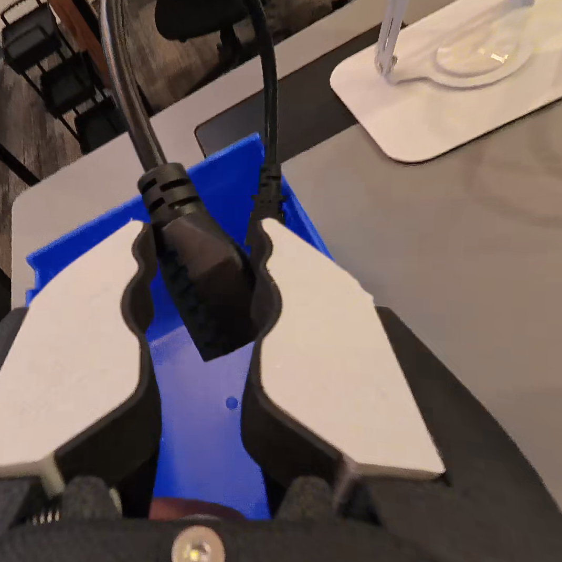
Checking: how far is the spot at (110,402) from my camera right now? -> 2.7 inches
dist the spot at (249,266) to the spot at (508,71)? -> 15.0 inches
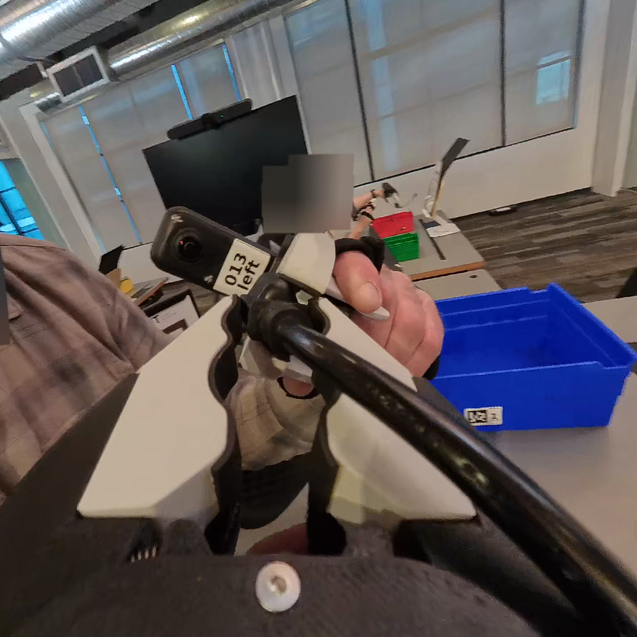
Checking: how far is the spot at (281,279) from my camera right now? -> 5.6 inches
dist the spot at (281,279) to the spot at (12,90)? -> 251.9 inches
